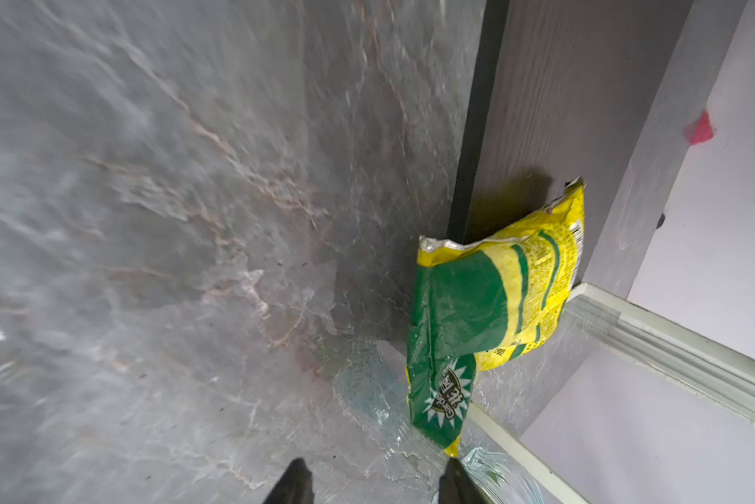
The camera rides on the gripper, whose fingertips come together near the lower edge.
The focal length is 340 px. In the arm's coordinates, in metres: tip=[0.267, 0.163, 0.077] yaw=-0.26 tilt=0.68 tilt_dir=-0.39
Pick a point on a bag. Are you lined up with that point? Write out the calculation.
Bag: pixel (490, 317)
Where the gripper would land if lowered straight down: (273, 347)
Offset right in the picture: about 0.080 m
Offset up in the picture: about 0.005 m
Picture right, in the arm's axes = (cos(yaw), sin(yaw)) = (cos(-0.26), sin(-0.26)) = (0.966, -0.257)
Picture up, in the arm's axes = (-sin(yaw), cos(yaw)) = (0.257, 0.966)
Move = offset right * picture right + offset up * picture up = 0.080 * (0.966, -0.257) + 0.005 * (0.257, 0.966) = (0.079, -0.016) m
New position = tip + move = (0.267, 0.163) + (0.079, -0.016) = (0.346, 0.147) m
Distance to move = sqrt(0.079^2 + (-0.016)^2) = 0.081 m
Lined up (within 0.02 m)? 0.081 >= 0.02, so no
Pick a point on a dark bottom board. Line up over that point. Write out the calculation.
Dark bottom board: pixel (542, 123)
Where the gripper would land if lowered straight down: (273, 347)
Offset right in the picture: about 0.155 m
Offset up in the picture: about 0.068 m
Picture right, in the arm's axes = (cos(yaw), sin(yaw)) = (cos(-0.26), sin(-0.26)) = (0.966, -0.257)
Picture up, in the arm's axes = (-sin(yaw), cos(yaw)) = (0.257, 0.966)
Move = offset right * picture right + offset up * picture up = 0.155 * (0.966, -0.257) + 0.068 * (0.257, 0.966) = (0.167, 0.026) m
New position = tip + move = (0.267, 0.163) + (0.167, 0.026) = (0.434, 0.189) m
Distance to move = sqrt(0.167^2 + 0.026^2) = 0.169 m
Lined up already (within 0.02 m)? 0.169 >= 0.02, so no
